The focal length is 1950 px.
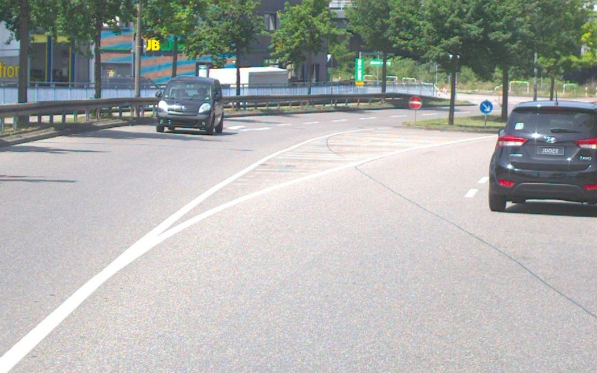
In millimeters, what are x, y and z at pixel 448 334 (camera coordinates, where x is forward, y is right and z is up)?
(12780, 984, -959)

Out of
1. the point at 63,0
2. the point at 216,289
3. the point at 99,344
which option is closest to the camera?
the point at 99,344

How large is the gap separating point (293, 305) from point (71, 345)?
2839mm

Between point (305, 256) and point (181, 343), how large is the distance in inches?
254

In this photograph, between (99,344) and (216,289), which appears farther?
(216,289)

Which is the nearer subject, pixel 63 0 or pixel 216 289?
pixel 216 289

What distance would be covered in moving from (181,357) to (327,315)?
251 cm

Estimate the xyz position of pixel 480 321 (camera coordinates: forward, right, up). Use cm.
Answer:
(1354, 126, -93)

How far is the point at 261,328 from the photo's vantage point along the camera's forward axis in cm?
1271

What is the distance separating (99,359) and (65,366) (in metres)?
0.36

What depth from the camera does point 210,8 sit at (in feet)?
256

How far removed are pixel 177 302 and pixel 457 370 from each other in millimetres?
3409

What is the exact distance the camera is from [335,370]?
36.2 ft

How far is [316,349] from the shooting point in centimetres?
1187

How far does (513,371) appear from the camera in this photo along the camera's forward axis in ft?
36.6

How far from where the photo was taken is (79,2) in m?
63.6

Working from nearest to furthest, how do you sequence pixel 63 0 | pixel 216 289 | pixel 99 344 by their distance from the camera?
pixel 99 344 < pixel 216 289 < pixel 63 0

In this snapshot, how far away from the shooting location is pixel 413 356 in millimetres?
11676

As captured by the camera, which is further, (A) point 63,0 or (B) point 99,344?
(A) point 63,0

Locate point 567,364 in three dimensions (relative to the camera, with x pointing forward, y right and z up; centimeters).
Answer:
(1151, 159, -104)

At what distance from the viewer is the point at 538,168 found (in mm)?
26304

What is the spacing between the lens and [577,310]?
14689 mm

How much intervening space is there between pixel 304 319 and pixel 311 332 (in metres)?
0.73
